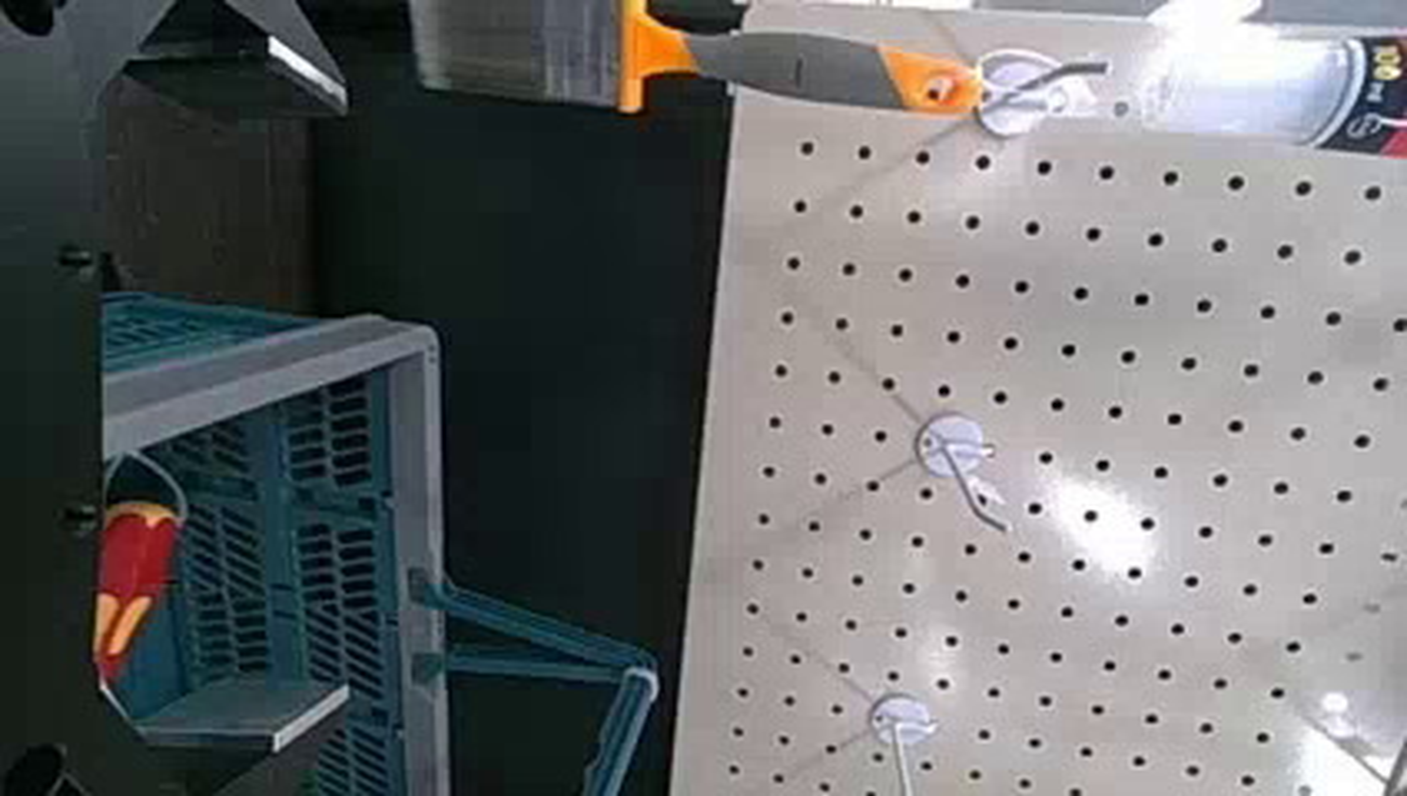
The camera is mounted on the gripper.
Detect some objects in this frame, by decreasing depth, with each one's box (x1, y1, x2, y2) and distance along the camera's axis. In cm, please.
1. white pegboard hook: [869, 693, 939, 796], 42.9 cm
2. white pegboard hook: [916, 415, 1012, 534], 38.7 cm
3. white pegboard: [674, 3, 1407, 796], 37.7 cm
4. paintbrush: [411, 0, 982, 116], 29.8 cm
5. white pegboard hook: [976, 50, 1112, 139], 29.7 cm
6. teal plastic crate: [103, 292, 312, 375], 29.3 cm
7. clear plastic tube: [1138, 27, 1364, 146], 24.3 cm

